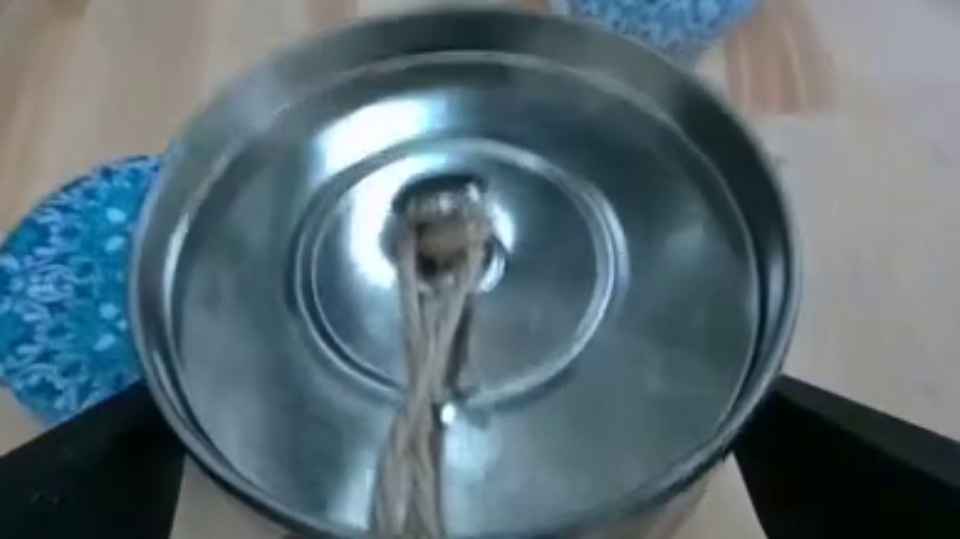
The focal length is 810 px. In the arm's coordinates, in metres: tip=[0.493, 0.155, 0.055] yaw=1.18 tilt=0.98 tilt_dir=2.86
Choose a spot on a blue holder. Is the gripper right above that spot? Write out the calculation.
Blue holder: pixel (50, 310)
Spot straight below the gripper: (480, 415)
Gap right in the picture ≈ -0.079 m
Gap up in the picture ≈ 0.032 m
Picture right, in the arm's axes = (cos(yaw), sin(yaw)) = (cos(1.18), sin(1.18)) = (0.381, 0.925)
Picture up, in the arm's axes = (-sin(yaw), cos(yaw)) = (-0.925, 0.381)
Move = gap right · picture right + gap up · picture up = -0.079 · (0.381, 0.925) + 0.032 · (-0.925, 0.381) = (-0.060, -0.061) m
Goal = tip + move = (0.493, 0.155) + (-0.060, -0.061) = (0.433, 0.094) m
Distance to move = √((-0.060)² + (-0.061)²) = 0.086 m
Lined up (within 0.02 m)? 0.086 ≥ 0.02, so no
